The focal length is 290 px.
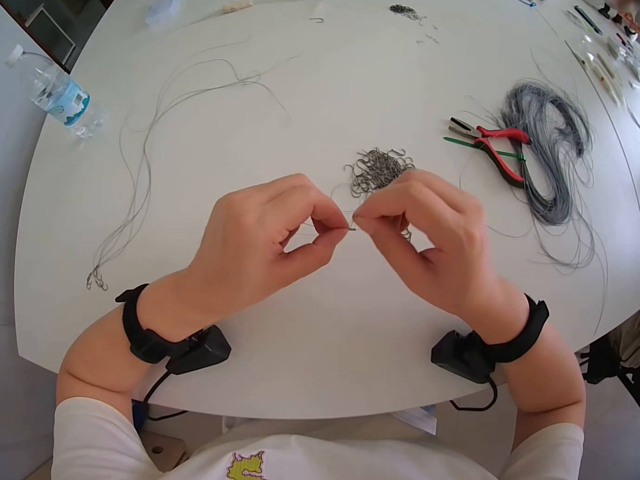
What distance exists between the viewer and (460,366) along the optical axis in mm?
215

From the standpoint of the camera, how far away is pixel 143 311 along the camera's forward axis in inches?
7.34

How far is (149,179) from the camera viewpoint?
0.300 metres

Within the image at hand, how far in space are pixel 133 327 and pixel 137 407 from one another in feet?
3.397

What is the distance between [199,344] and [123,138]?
30.4 cm

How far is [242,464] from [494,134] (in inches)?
17.08

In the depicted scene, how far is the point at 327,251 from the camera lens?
0.201 metres

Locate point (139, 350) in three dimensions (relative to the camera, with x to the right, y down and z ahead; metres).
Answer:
(-0.145, 0.092, 0.185)

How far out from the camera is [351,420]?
0.950 feet

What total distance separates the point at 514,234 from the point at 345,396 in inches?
10.40

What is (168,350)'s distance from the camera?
0.196 meters

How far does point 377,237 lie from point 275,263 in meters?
0.068

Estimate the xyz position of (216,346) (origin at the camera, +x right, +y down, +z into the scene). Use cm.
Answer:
(-9.1, 9.6, 22.9)

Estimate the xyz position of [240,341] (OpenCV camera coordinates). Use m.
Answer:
(-0.076, 0.099, 0.257)

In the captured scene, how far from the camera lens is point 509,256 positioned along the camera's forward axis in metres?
0.269

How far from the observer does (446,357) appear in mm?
221

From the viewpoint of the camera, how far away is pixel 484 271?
157 mm

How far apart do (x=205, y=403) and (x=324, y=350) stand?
153 mm
